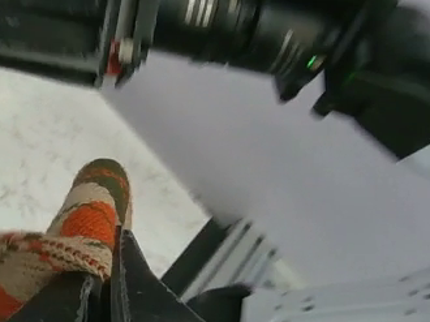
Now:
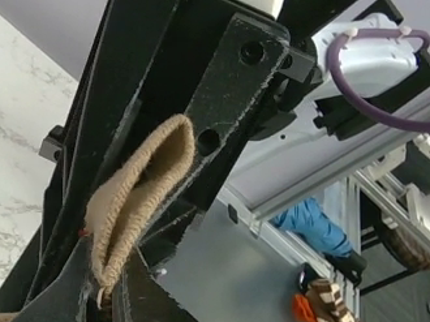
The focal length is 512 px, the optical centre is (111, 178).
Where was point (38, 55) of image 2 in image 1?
[140, 149]
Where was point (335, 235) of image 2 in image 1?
out of view
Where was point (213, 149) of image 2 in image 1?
moved
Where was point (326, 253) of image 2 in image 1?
out of view
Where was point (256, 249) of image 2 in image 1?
out of view
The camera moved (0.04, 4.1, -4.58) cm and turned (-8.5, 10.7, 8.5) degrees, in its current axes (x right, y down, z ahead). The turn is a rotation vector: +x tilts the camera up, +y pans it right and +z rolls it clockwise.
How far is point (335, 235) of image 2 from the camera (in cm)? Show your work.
Match in image 1: out of view, so can't triangulate
Depth by eye ≈ 100.8 cm
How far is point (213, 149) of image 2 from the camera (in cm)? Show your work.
Match in image 1: it moved, so can't triangulate
Depth by eye ≈ 17.3 cm
